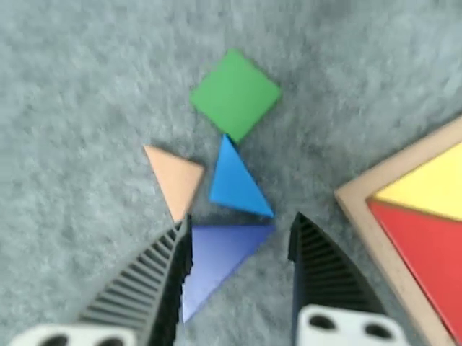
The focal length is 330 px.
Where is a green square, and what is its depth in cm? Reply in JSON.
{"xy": [234, 94], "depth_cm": 15.1}
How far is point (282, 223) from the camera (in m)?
0.15
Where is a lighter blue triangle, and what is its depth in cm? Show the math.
Location: (234, 180)
Edges: (209, 198), (250, 174)
Size in pixels = sqrt((250 - 209)^2 + (198 - 174)^2) = 48 px
Actual size: about 2.2 cm
Depth = focal length * actual size / size in pixels = 330 * 2.2 / 48 = 15.1 cm
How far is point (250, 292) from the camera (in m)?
0.15
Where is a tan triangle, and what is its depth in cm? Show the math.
Location: (177, 180)
Edges: (159, 184), (203, 166)
Size in pixels = sqrt((203 - 159)^2 + (184 - 166)^2) = 48 px
Actual size: about 2.3 cm
Depth = focal length * actual size / size in pixels = 330 * 2.3 / 48 = 15.8 cm
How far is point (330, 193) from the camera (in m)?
0.15
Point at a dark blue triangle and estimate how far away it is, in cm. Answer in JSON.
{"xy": [216, 256], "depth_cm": 14.6}
